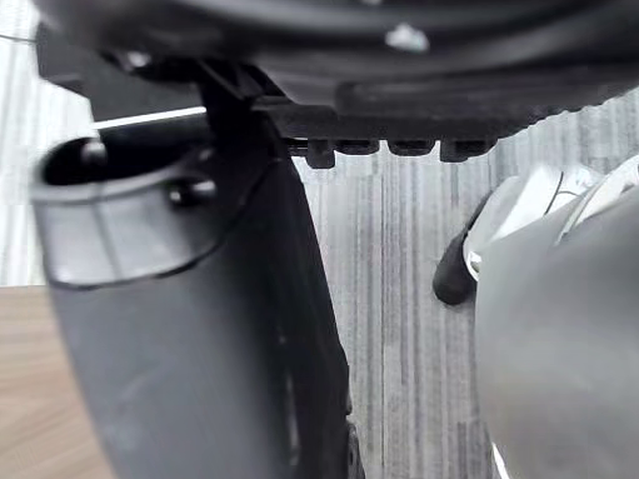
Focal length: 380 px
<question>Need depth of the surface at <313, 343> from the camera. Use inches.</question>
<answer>2.9 inches</answer>
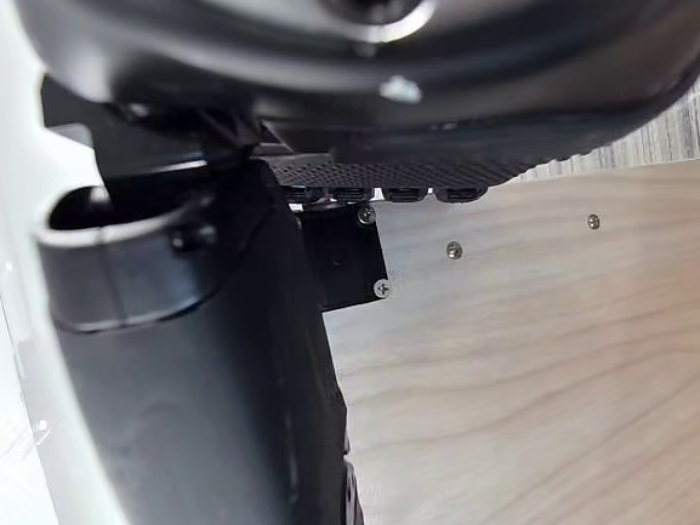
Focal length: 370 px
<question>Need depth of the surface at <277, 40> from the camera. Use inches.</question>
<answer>1.7 inches</answer>
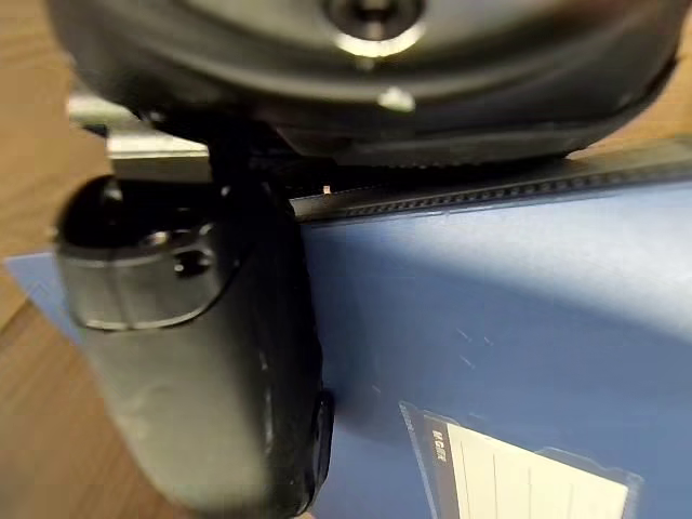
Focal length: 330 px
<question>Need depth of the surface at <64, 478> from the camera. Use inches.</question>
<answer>10.9 inches</answer>
